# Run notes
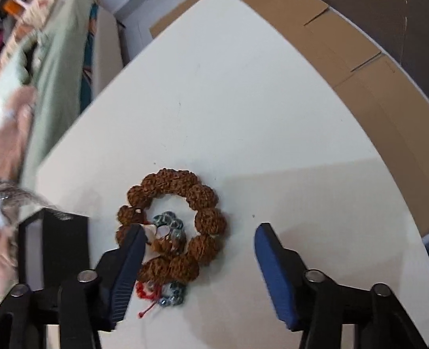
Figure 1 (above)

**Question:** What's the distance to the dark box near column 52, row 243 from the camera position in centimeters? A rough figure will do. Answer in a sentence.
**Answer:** Its depth is about 19 centimetres.

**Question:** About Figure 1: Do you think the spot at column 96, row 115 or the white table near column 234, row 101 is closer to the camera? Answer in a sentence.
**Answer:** The white table near column 234, row 101 is closest.

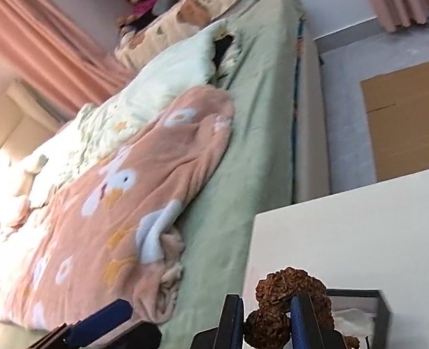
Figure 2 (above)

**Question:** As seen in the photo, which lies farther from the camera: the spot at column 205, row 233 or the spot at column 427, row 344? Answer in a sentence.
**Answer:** That would be the spot at column 205, row 233.

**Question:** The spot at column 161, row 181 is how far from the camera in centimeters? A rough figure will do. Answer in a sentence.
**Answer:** The spot at column 161, row 181 sits about 62 centimetres away.

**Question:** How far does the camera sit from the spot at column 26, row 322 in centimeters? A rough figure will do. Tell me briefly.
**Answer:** About 70 centimetres.

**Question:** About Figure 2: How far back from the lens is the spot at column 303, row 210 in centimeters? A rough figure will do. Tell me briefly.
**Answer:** Depth: 41 centimetres.

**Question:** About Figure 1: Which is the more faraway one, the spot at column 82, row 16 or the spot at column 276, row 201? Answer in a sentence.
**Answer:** I'd go with the spot at column 82, row 16.

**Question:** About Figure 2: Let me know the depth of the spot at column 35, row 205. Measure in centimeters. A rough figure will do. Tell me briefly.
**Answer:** Estimated at 128 centimetres.

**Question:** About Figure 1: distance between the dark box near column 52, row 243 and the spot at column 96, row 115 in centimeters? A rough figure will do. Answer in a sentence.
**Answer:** The distance is about 17 centimetres.

